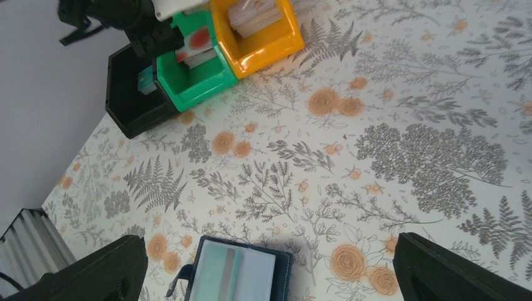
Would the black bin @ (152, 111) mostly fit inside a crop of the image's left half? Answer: yes
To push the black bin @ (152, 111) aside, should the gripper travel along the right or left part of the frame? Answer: left
